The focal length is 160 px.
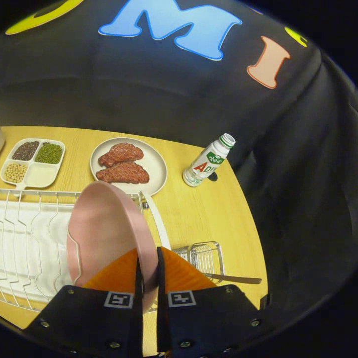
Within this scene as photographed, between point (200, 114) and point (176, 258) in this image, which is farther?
point (200, 114)

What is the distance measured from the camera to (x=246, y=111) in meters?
0.551

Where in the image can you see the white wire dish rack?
[1,233]

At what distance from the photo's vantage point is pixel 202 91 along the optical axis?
440mm

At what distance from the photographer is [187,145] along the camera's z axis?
2.050 ft

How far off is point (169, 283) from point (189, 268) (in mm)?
23

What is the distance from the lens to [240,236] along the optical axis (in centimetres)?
44.8

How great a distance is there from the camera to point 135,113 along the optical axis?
18.15 inches

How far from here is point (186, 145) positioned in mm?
619

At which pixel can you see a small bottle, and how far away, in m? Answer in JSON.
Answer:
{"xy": [208, 162], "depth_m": 0.397}

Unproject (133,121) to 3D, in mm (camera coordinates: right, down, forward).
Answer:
(-141, -217, 486)

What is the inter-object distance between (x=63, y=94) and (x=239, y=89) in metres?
0.548

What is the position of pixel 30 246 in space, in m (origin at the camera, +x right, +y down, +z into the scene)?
(-0.281, 0.151, 0.187)

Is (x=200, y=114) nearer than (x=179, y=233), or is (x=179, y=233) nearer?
(x=179, y=233)

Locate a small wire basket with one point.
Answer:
(205,256)

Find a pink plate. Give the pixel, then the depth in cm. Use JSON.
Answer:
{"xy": [106, 228], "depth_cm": 18.8}

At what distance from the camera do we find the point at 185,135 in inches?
24.10

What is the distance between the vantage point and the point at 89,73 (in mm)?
287

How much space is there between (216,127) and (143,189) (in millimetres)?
412

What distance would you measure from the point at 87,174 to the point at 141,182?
5.49 inches

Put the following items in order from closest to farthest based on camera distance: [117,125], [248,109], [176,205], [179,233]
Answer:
[179,233]
[176,205]
[117,125]
[248,109]
